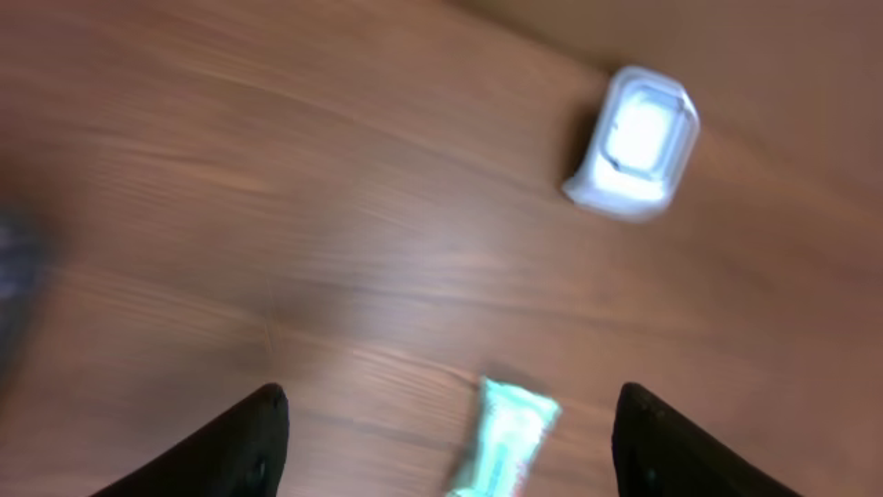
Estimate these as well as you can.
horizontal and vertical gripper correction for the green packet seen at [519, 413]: Right 76 millimetres; down 275 millimetres.
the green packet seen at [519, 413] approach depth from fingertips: 262 millimetres.
